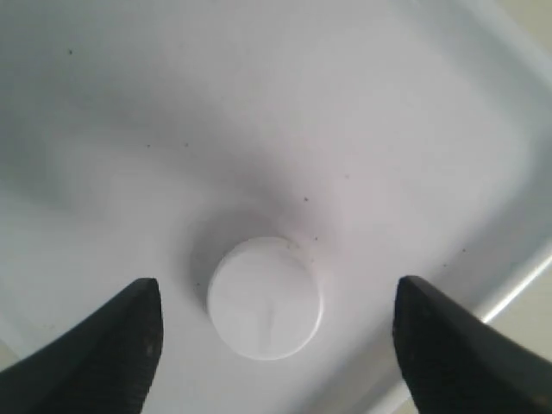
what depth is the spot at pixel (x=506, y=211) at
The camera is 14.7 centimeters from the spot at pixel (x=506, y=211).
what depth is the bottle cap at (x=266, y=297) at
The camera is 15.5 centimeters from the bottle cap at (x=266, y=297).
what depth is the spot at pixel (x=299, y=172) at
The camera is 15.2 centimeters from the spot at pixel (x=299, y=172).
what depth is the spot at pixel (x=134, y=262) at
The camera is 15.8 centimeters from the spot at pixel (x=134, y=262).
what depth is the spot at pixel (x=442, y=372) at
The camera is 9.1 centimeters from the spot at pixel (x=442, y=372).
